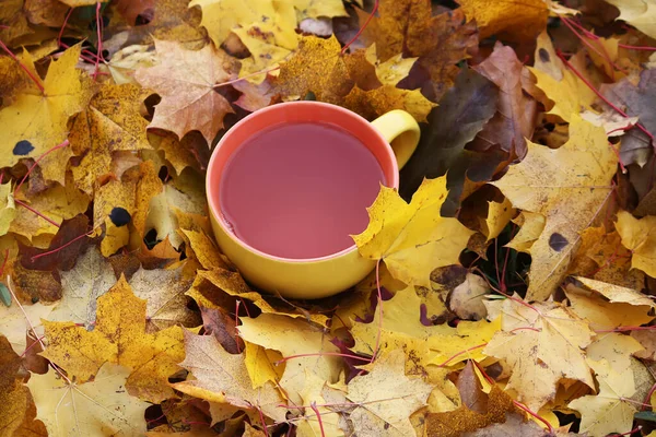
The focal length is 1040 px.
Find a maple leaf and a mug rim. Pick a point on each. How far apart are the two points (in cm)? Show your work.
Maple leaf: at (558, 191), depth ~ 58.6 cm
Mug rim: at (262, 111), depth ~ 57.3 cm
Difference across the image ~ 17.1 cm
Depth difference = 58.6 - 57.3 = 1.3 cm
Total distance = sqrt(difference across the image**2 + depth difference**2) = sqrt(17.1**2 + 1.3**2) = 17.1 cm
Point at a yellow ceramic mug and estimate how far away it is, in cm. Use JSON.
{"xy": [332, 263], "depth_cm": 53.6}
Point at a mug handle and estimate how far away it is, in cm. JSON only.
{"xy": [399, 133], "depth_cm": 57.8}
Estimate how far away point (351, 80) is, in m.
0.612
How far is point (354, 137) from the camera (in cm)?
58.2
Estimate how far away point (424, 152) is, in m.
0.615
